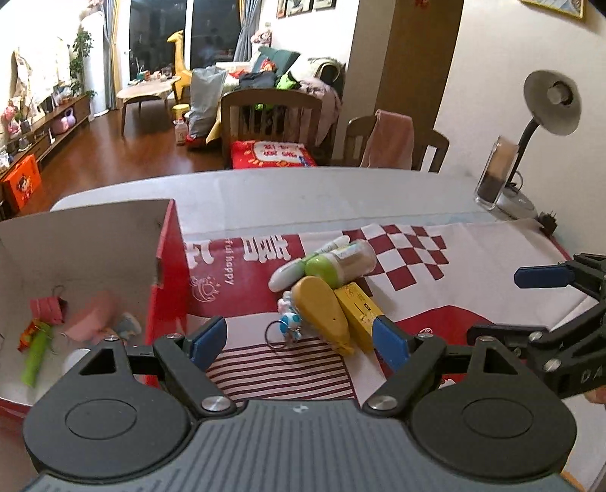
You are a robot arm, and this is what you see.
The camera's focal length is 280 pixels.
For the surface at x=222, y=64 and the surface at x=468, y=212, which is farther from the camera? the surface at x=222, y=64
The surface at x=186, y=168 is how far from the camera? 204.3 cm
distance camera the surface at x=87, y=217 24.4 cm
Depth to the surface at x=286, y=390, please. 24.1 cm
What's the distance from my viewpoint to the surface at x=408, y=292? 34.0 cm
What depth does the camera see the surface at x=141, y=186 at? 46.4 cm
